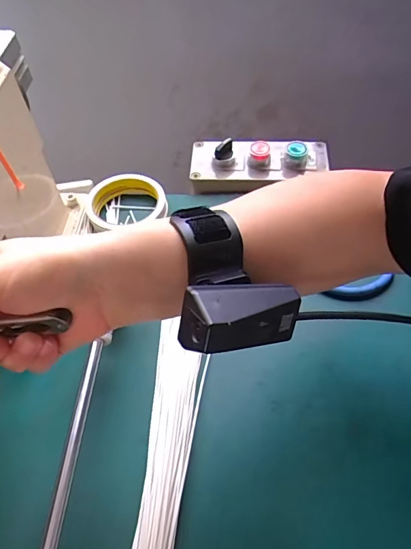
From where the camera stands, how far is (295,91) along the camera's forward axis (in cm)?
113.8

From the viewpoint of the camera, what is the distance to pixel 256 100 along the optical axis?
109.3 centimetres

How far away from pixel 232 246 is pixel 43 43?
1022 millimetres

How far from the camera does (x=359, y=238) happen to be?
280 mm

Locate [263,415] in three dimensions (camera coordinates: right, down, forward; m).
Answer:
(0.052, 0.126, 0.377)

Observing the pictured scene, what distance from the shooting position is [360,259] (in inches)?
11.31

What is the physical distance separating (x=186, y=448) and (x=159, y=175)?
112.3cm

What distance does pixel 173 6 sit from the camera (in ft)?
2.37

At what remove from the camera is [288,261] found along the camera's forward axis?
0.892 feet

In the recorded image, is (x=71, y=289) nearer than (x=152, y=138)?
Yes

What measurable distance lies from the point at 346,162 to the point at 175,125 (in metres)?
0.72

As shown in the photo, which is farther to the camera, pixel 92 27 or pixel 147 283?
pixel 92 27

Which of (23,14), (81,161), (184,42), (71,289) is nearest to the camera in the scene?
(71,289)

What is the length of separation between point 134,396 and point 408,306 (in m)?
0.29

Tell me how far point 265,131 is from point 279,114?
6.0cm

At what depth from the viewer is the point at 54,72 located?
1087 millimetres

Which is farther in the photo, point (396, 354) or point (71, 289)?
point (396, 354)

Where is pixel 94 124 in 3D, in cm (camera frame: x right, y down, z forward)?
(-31.9, -43.3, 122.3)

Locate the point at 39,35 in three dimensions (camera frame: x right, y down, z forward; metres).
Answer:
(-0.388, -0.558, 0.989)

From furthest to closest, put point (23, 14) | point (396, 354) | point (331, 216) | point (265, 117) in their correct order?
point (265, 117), point (23, 14), point (396, 354), point (331, 216)

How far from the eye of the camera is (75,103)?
3.845 feet

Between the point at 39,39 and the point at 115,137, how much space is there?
1.025ft

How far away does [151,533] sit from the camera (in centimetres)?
31.5
